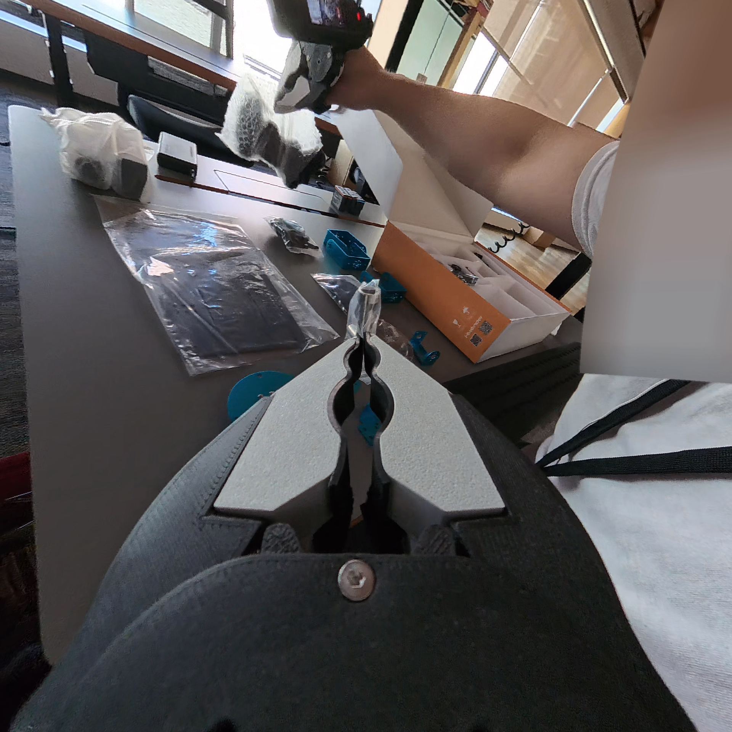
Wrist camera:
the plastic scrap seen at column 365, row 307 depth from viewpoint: 140 mm.
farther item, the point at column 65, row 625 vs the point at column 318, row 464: The point at column 65, row 625.
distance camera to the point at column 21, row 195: 331 mm.
